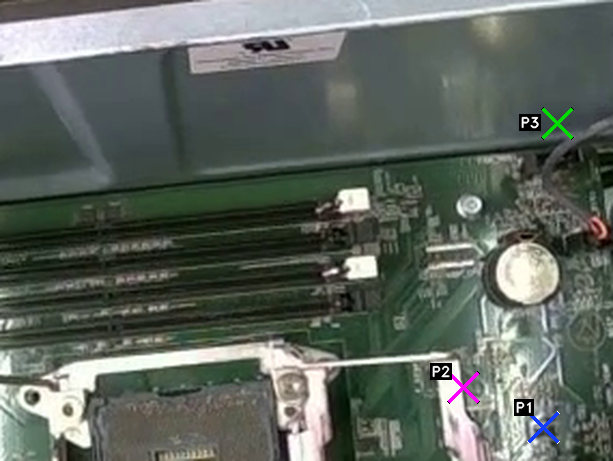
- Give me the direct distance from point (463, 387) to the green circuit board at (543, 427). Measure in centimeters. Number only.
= 2.8
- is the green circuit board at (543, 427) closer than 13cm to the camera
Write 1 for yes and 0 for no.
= 0
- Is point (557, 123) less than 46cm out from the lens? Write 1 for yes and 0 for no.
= 1
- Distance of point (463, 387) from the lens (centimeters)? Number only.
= 27.7
